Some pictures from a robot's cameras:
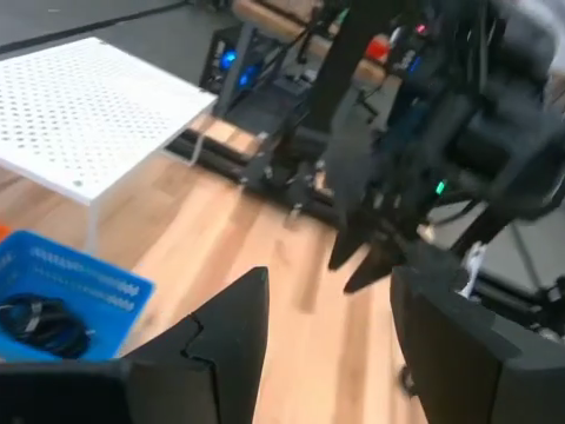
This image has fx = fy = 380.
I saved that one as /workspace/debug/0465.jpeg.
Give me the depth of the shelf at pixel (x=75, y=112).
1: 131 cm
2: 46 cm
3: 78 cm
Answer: 2
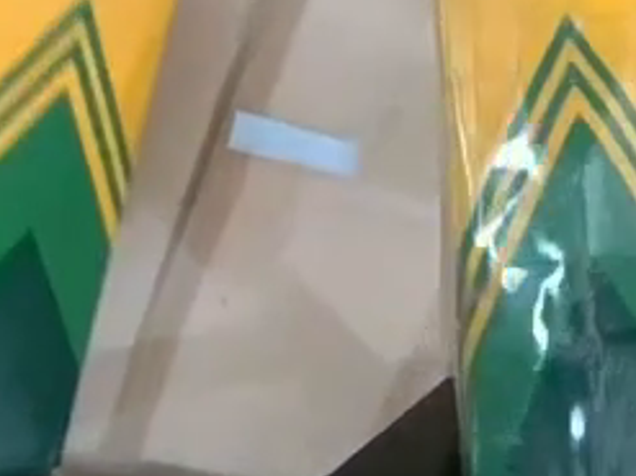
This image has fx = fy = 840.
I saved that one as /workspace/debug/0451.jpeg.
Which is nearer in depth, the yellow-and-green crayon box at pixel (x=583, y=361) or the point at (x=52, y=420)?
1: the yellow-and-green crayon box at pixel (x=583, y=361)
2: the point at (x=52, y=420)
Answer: 1
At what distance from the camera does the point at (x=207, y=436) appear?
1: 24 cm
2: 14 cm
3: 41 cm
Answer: 1
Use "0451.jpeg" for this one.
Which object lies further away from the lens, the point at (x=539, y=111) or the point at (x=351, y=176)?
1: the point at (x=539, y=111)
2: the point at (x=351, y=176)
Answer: 2
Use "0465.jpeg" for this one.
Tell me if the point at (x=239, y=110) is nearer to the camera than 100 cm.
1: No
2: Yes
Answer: 1
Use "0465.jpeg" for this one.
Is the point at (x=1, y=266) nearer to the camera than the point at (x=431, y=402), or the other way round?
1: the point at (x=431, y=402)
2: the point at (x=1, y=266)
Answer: 1
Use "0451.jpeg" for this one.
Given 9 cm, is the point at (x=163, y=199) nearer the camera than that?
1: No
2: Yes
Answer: 1
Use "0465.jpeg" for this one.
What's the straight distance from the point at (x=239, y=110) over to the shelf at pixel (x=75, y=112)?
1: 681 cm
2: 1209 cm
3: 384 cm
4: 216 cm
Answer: 4
